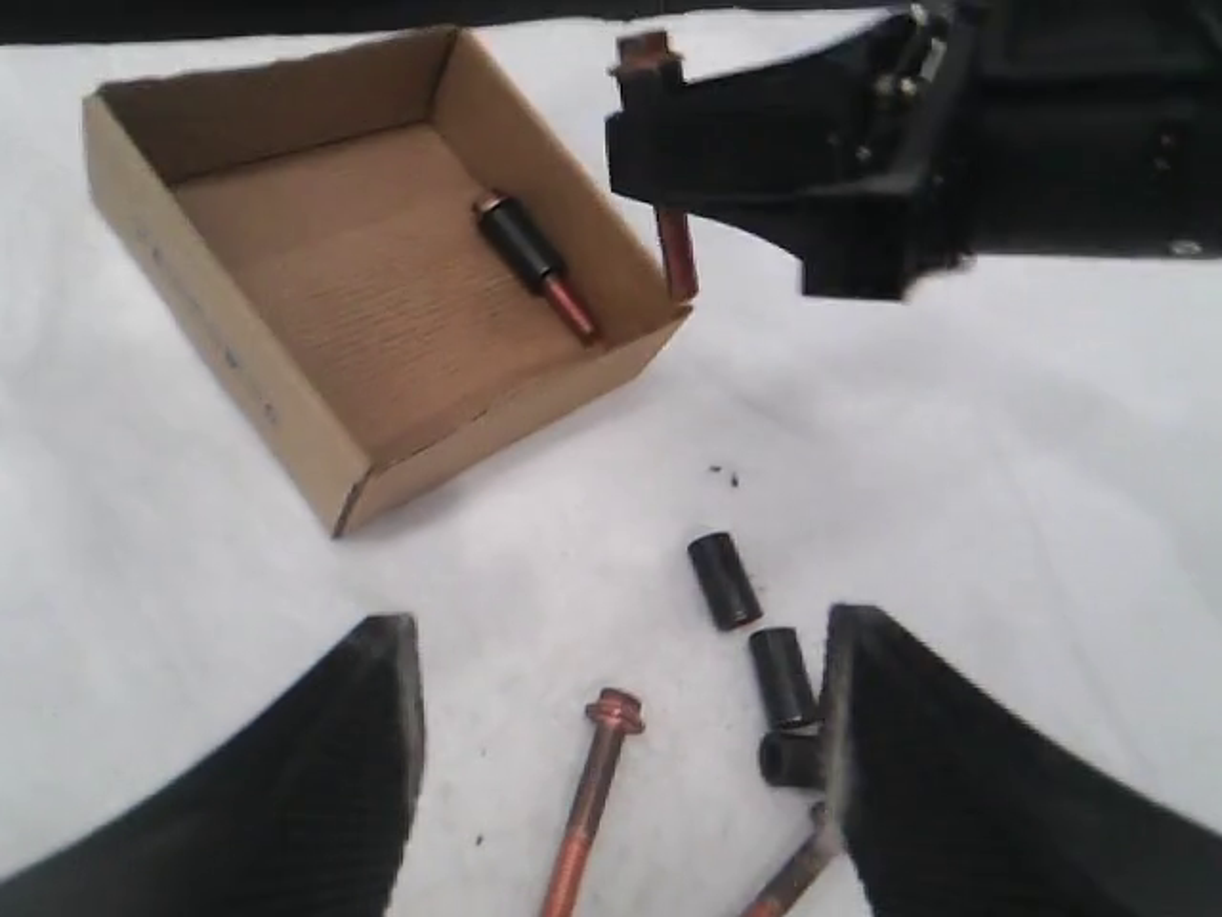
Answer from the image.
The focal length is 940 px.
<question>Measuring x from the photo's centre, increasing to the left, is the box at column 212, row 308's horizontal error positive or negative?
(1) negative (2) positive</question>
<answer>2</answer>
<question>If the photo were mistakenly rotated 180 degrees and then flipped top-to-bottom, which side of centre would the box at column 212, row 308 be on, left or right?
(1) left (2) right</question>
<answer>2</answer>
